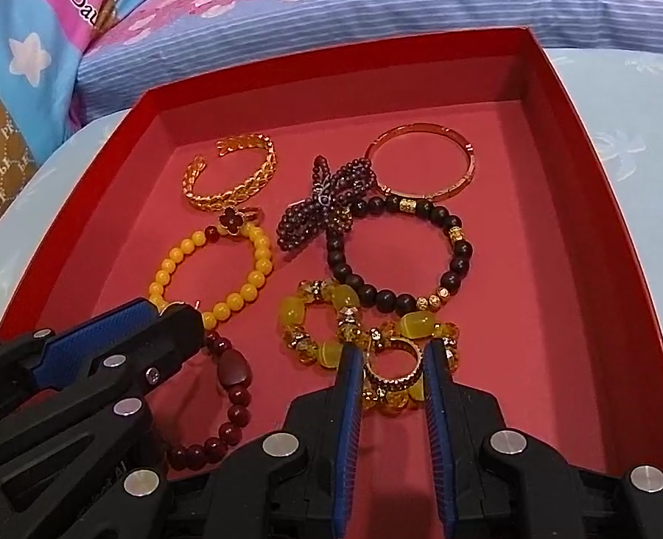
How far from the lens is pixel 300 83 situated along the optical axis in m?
0.251

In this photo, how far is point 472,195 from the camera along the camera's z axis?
0.657ft

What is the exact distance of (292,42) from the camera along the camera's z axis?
358mm

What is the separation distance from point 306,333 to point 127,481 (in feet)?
0.371

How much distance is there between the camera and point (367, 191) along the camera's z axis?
21.5 cm

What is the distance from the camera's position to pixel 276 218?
0.744ft

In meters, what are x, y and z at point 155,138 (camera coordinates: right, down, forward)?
(-0.118, -0.084, 0.277)

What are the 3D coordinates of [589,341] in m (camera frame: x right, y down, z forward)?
(0.089, 0.026, 0.140)

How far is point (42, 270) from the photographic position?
18.9 cm

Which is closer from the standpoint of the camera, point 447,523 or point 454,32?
point 447,523

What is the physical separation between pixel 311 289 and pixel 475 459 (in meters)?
0.118

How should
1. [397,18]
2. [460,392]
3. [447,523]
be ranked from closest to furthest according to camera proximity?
[447,523] → [460,392] → [397,18]

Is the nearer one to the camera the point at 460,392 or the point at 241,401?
the point at 460,392

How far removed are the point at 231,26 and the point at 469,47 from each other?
24.3 centimetres

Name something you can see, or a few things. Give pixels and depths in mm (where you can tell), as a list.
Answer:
- dark red bead bracelet [237, 409]
- red tray [614, 224]: 117 mm
- gold studded ring [392, 369]
- amber bracelet [362, 325]

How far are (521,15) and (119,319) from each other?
0.333 meters

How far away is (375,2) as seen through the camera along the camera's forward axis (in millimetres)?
321

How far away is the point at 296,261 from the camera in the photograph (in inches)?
8.07
